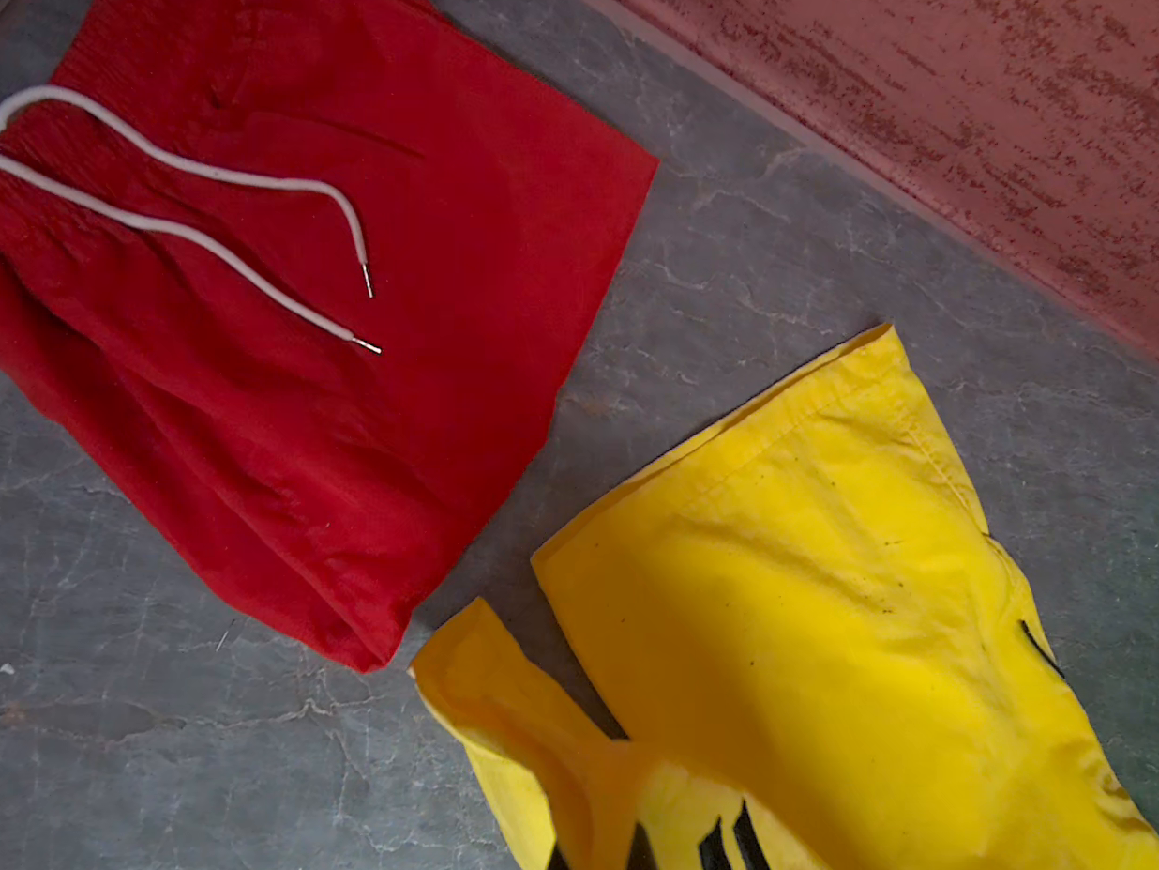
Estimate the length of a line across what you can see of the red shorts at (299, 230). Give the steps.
True size ~ 27.5 cm
Edges: (117, 483), (449, 25)
Apparent size = sqrt((449 - 117)**2 + (483 - 25)**2) = 566 px
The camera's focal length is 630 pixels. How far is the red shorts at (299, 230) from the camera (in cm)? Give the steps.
Depth = focal length * true size / apparent size = 630 * 27.5 / 566 = 30.6 cm
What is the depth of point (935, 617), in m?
0.421
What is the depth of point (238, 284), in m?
0.322
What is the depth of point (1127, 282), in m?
0.506
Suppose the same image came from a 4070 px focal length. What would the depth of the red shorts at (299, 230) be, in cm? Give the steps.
Depth = focal length * true size / apparent size = 4070 * 27.5 / 566 = 197.7 cm
